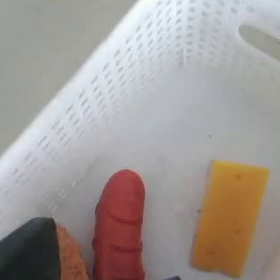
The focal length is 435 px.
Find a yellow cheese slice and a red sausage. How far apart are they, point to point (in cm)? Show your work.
Yellow cheese slice: at (229, 216), depth ≈ 25.1 cm
Red sausage: at (120, 229), depth ≈ 24.6 cm
Gap in the image plane ≈ 6.3 cm
Depth gap = 25.1 - 24.6 = 0.5 cm
Total distance = sqrt(gap in the image plane^2 + depth gap^2) = sqrt(6.3^2 + 0.5^2) = 6.3 cm
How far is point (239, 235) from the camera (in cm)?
25.3
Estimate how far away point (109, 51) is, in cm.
22.5
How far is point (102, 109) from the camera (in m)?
0.255
